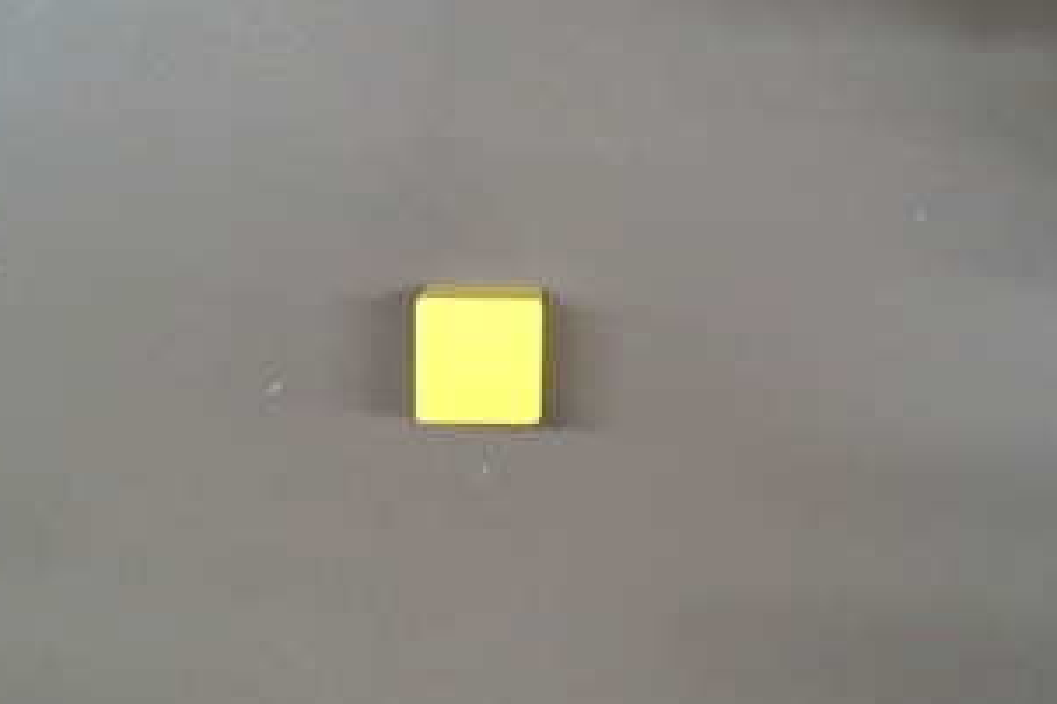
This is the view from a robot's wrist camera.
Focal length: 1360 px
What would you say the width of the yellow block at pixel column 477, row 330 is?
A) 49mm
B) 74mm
A
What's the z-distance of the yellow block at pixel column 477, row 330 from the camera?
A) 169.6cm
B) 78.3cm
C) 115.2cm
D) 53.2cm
D
